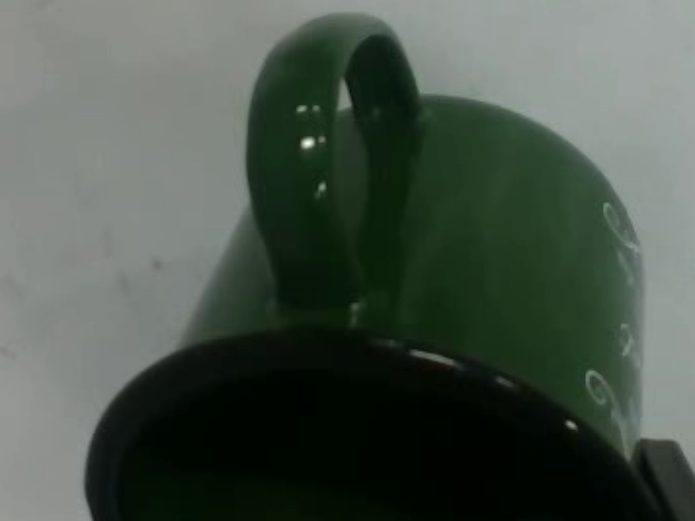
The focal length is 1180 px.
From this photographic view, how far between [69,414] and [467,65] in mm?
129

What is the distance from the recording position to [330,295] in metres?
0.138

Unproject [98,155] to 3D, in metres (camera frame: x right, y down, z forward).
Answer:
(-0.058, -0.025, 0.284)

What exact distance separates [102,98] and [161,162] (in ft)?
0.065

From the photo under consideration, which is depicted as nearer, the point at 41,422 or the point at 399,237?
the point at 399,237

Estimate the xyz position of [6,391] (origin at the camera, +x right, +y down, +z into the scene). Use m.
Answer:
(-0.084, 0.032, 0.298)

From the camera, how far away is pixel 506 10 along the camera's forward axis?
26.0cm

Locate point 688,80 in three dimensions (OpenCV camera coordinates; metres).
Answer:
(0.074, -0.039, 0.254)

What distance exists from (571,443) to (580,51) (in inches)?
5.48

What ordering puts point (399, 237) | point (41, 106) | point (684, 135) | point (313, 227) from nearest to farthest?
point (313, 227) < point (399, 237) < point (684, 135) < point (41, 106)

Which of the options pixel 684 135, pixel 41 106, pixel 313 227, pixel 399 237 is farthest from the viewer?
pixel 41 106

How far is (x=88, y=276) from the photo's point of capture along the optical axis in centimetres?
28.9

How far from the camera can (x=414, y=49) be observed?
0.265 metres

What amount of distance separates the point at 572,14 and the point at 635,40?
15 millimetres

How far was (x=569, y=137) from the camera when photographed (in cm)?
26.1

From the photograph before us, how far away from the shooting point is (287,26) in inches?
10.63

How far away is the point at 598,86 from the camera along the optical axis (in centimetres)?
25.8

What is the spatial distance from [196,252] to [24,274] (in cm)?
4.3

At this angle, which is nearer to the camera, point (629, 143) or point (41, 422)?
point (629, 143)

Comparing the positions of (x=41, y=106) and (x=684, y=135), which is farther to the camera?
(x=41, y=106)

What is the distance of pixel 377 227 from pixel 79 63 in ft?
0.484

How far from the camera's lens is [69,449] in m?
0.297

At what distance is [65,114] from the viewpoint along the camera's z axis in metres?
0.284
